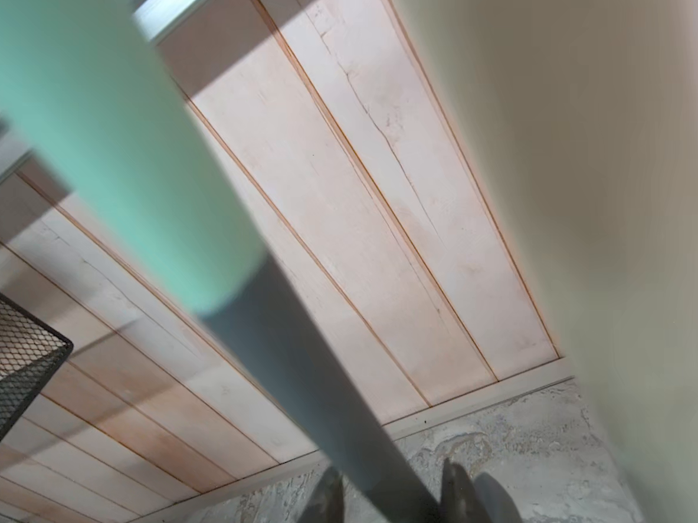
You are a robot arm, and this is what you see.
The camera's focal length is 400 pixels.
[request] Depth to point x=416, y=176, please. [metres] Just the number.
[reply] 0.289
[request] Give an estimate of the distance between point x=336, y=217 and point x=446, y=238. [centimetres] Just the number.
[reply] 9.0
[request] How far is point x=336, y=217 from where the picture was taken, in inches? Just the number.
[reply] 12.4
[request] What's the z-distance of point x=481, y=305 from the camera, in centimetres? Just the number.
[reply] 34.4
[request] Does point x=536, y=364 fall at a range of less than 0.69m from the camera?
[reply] yes
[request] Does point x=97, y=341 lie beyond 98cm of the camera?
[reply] no
